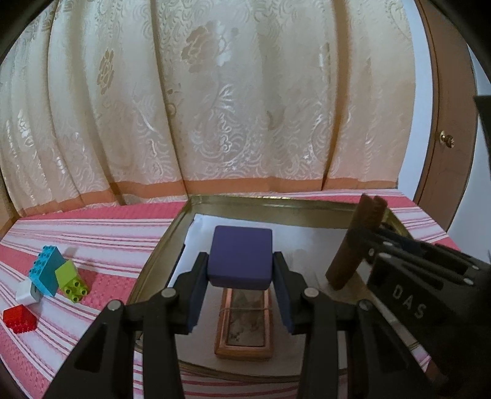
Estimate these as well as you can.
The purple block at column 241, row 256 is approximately 0.038 m in width.
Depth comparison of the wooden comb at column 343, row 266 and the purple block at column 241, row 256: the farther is the wooden comb.
